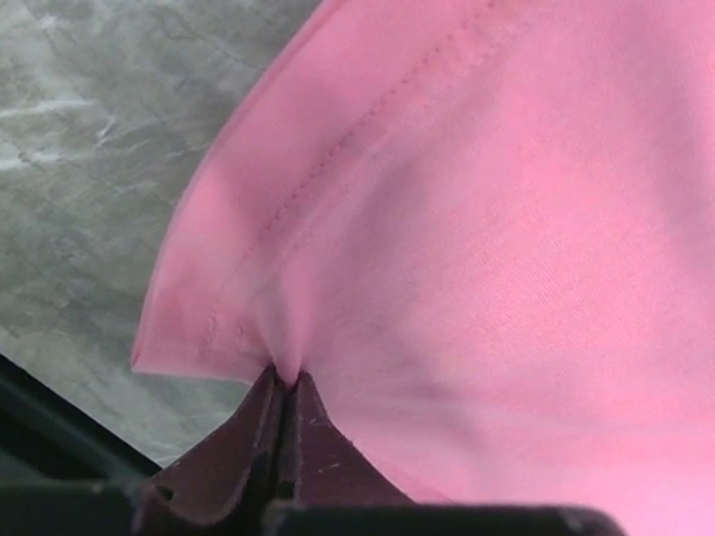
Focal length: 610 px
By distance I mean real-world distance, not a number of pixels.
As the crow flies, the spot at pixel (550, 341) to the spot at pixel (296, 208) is 2.7 in.
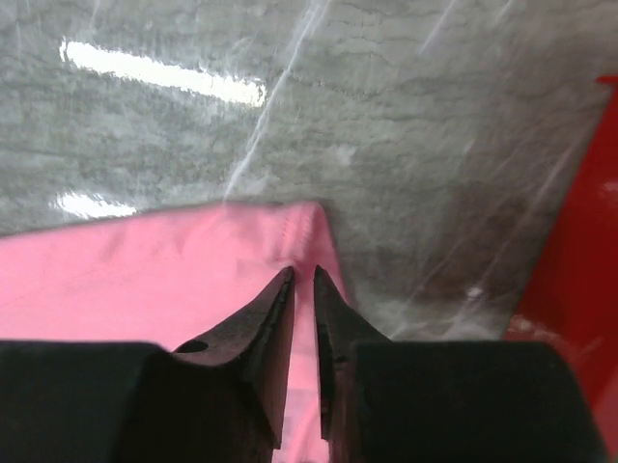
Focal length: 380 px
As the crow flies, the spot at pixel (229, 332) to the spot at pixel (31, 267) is 6.3 in.
